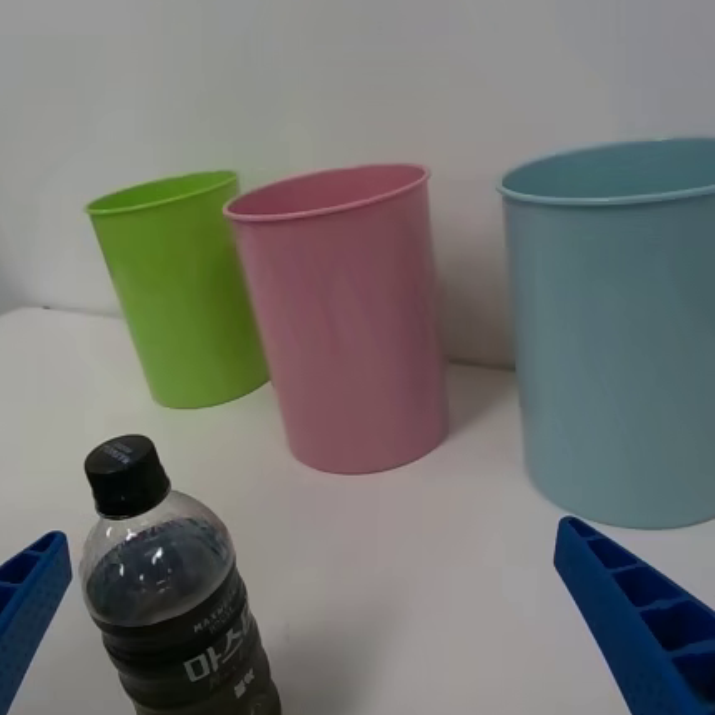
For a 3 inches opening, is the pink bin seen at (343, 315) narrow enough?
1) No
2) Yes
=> 1)
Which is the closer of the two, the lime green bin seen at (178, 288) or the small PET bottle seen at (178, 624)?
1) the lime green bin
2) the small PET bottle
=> 2)
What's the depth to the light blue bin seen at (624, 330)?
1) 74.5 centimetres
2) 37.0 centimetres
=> 2)
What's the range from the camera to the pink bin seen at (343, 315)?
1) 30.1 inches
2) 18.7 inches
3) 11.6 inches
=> 2)
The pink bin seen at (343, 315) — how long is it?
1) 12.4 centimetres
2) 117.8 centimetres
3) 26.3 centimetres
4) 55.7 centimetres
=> 3)
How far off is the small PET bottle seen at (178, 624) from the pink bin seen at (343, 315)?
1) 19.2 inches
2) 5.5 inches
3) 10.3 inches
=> 3)
